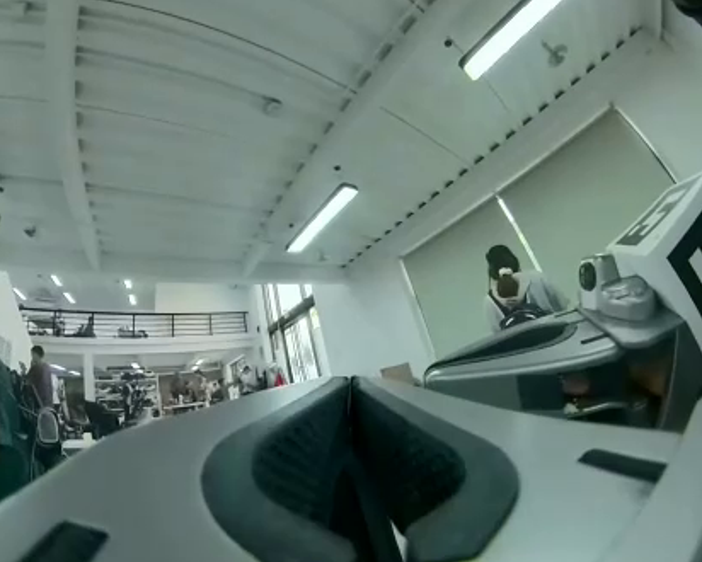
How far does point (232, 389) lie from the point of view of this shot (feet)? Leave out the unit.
17.1
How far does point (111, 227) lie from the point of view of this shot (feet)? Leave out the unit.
7.4
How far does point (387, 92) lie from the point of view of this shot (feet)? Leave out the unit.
5.6
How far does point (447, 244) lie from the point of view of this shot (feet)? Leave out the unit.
12.4
